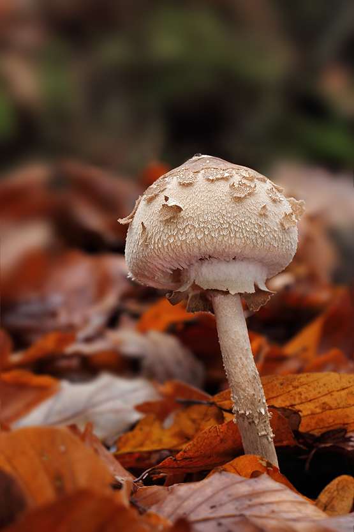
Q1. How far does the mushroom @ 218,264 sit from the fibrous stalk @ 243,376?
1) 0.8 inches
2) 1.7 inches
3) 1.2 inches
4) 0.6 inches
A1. 2

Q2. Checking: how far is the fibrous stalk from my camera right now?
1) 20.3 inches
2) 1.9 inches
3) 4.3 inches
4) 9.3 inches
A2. 4

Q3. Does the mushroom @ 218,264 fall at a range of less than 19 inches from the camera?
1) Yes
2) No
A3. 1

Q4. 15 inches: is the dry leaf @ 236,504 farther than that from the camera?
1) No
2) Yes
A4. 1

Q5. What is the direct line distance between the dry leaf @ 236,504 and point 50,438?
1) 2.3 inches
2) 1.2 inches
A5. 1

